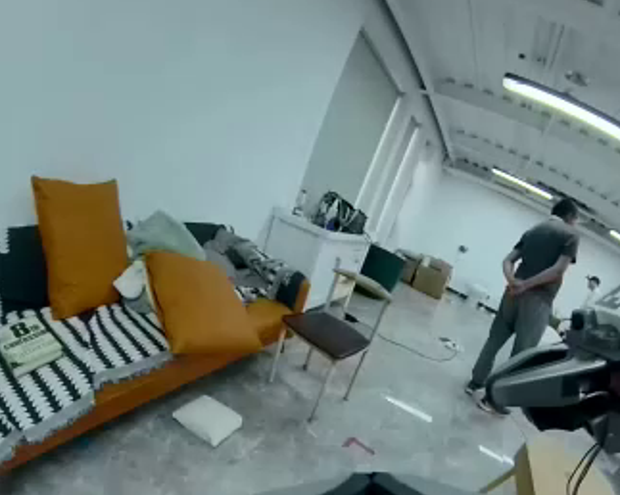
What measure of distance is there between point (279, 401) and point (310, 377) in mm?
312

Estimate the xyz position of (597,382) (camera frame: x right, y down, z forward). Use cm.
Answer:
(22.2, 9.1, 13.7)

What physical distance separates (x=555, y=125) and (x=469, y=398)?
10.533 ft

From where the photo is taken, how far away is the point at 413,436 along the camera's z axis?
4.248 ft

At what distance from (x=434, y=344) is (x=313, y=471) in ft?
6.767

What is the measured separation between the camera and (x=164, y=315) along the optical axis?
1.050 meters

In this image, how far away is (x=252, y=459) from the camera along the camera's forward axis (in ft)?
3.207

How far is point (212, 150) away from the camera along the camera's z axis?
169.3 cm

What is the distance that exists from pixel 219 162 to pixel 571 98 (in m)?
2.852

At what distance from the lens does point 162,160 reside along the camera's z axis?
146.5 cm

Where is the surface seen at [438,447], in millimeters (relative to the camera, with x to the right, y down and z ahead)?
(688, 1095, 1226)

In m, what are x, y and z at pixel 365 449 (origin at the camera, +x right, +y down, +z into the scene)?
(0.235, 0.965, 1.144)

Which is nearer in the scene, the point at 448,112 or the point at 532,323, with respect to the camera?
the point at 532,323

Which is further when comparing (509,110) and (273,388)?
(509,110)

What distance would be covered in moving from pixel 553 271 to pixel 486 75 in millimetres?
2352

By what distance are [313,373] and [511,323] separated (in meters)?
1.540

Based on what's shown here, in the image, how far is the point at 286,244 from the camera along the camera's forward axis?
7.365ft

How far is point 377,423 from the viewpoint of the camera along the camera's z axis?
1354 millimetres

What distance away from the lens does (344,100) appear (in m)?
2.669

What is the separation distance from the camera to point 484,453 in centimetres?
121.0

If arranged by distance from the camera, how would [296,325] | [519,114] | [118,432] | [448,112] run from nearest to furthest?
[118,432], [296,325], [519,114], [448,112]

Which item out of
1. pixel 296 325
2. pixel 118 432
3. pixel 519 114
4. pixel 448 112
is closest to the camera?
pixel 118 432

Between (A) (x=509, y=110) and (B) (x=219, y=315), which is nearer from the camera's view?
(B) (x=219, y=315)
